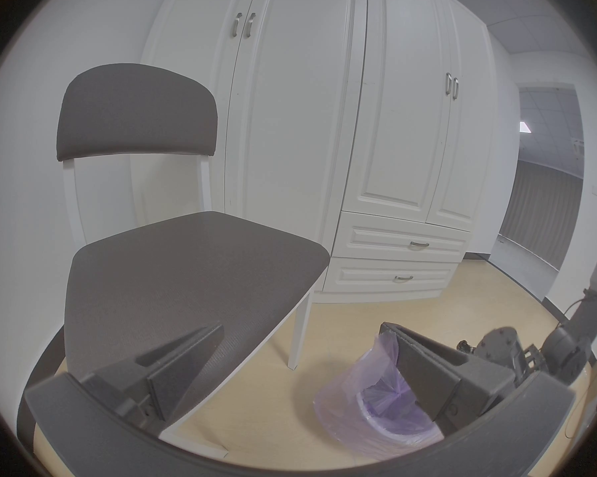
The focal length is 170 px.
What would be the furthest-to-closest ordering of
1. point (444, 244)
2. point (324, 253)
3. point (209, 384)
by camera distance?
point (444, 244) → point (324, 253) → point (209, 384)

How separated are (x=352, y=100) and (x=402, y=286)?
2.740 feet

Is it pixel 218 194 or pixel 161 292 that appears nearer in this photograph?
pixel 161 292

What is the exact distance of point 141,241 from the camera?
236mm

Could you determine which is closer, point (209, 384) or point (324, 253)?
point (209, 384)

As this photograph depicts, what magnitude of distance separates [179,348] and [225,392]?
1.743 feet

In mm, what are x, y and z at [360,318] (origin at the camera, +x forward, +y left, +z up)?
(707, -278, -361)

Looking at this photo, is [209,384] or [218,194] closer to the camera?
[209,384]

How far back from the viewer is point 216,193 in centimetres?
53.4

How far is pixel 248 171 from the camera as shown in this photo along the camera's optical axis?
20.34 inches

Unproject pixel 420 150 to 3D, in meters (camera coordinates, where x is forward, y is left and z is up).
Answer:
(0.515, -0.456, 0.332)

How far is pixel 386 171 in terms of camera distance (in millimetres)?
543

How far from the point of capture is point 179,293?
0.15m

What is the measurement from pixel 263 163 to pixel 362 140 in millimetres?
329

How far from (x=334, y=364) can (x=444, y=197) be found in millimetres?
800

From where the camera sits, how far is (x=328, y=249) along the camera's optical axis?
0.65 metres

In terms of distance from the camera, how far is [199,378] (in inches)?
3.62

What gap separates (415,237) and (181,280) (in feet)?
2.61

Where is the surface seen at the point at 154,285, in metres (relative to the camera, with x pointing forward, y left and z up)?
(0.154, 0.162, -0.052)

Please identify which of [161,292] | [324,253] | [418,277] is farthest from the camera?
[418,277]

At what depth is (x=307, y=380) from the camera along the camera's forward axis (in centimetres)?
44.1

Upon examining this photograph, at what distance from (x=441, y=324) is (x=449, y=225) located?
0.50 meters

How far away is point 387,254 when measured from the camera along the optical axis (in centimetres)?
67.4
